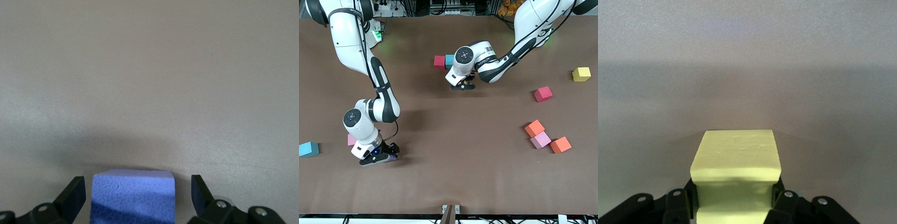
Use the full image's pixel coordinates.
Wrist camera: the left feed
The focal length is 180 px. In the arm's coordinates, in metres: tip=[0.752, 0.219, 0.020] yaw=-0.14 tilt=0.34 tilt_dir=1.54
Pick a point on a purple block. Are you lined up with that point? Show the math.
Purple block: at (133, 196)
Spot straight below the gripper: (138, 178)
Error right in the image ≈ 0.000 m
Error up in the image ≈ -0.008 m
Image right, in the arm's axes = (cos(yaw), sin(yaw)) = (cos(-0.14), sin(-0.14)) = (0.990, -0.140)
Image up, in the arm's axes = (-sin(yaw), cos(yaw)) = (0.140, 0.990)
Move = error right * image right + error up * image up = 0.000 * (0.990, -0.140) + (-0.008) * (0.140, 0.990) = (-0.001, -0.008) m
New position = tip + move = (0.752, 0.219) + (-0.001, -0.008) = (0.751, 0.211) m
Length of the move = sqrt((-0.001)^2 + (-0.008)^2) = 0.008 m
Lined up (within 0.02 m)? 0.008 < 0.02, so yes
